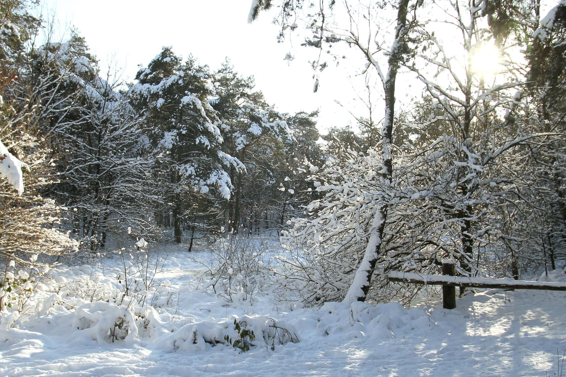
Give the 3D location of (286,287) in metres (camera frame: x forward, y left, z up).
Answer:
(8.38, -0.07, -2.21)

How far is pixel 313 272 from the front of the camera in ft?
26.7

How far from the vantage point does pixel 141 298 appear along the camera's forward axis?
656cm

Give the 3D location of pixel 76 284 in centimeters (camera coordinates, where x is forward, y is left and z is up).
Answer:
(823, 464, -214)

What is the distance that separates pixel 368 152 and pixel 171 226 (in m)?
25.5

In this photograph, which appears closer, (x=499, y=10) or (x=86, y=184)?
(x=499, y=10)

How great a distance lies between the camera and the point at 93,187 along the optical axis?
52.4 ft

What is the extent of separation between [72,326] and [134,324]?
2.74 ft

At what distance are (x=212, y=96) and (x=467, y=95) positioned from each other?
16.0 meters

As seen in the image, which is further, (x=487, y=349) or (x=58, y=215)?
(x=58, y=215)

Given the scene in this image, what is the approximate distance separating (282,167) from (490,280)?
69.8 feet

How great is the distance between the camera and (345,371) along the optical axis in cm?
409

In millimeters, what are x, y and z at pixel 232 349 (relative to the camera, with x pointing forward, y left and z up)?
(4686, 641, -2023)

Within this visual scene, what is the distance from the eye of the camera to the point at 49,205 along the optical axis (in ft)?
27.1

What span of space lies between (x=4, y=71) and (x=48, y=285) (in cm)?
548

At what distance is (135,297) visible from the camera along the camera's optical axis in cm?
659

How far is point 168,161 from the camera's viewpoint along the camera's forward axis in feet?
65.5

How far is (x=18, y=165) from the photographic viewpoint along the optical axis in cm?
555

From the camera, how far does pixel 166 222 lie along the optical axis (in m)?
32.7

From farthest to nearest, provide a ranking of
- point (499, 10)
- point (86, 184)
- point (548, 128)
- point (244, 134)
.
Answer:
point (244, 134) > point (86, 184) > point (548, 128) > point (499, 10)

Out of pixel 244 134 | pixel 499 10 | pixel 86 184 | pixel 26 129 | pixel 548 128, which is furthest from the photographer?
pixel 244 134

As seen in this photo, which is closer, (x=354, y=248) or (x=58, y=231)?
(x=354, y=248)

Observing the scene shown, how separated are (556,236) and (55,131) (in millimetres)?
19264
